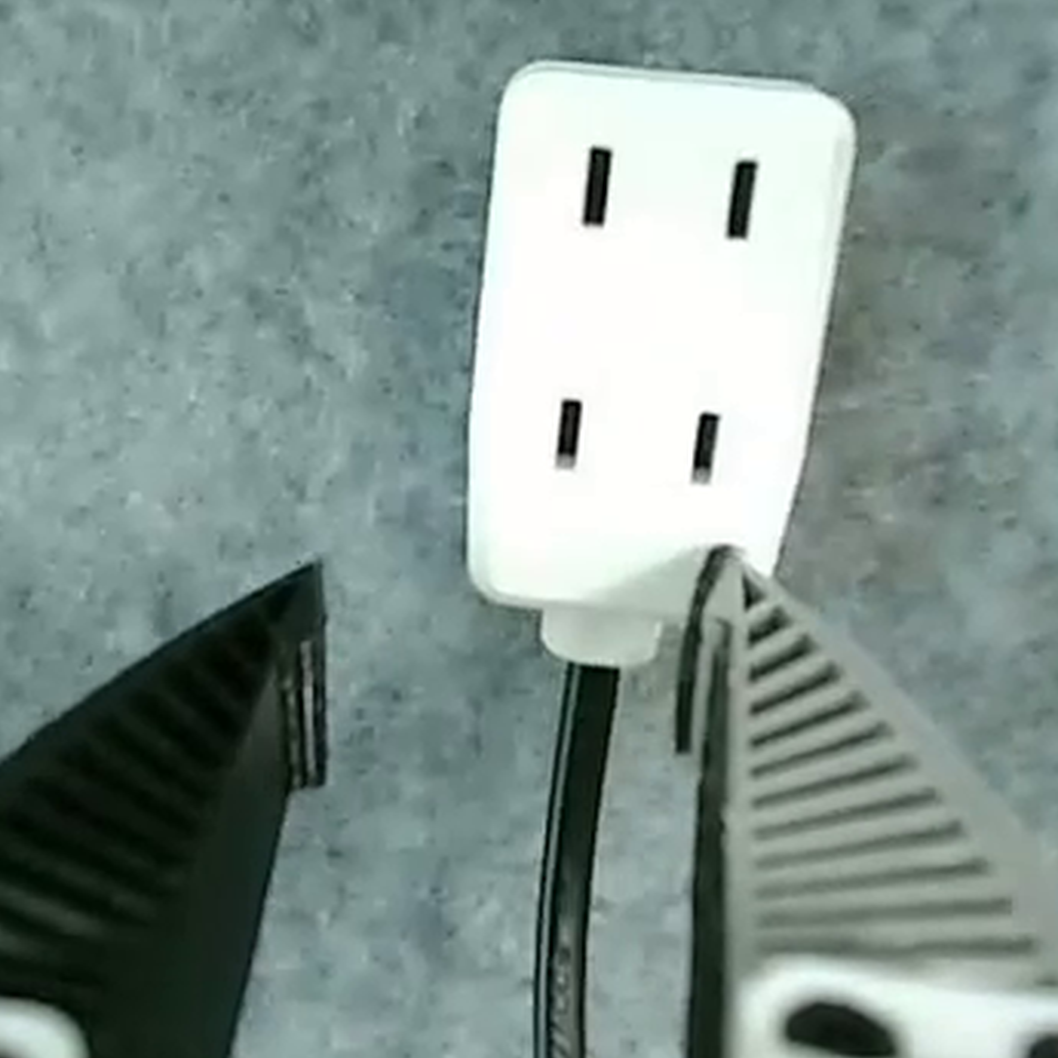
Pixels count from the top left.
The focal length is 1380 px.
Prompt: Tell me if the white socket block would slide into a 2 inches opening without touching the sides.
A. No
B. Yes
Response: B

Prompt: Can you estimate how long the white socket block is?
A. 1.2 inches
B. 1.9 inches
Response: B

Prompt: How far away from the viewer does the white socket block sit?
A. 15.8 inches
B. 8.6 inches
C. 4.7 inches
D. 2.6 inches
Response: C

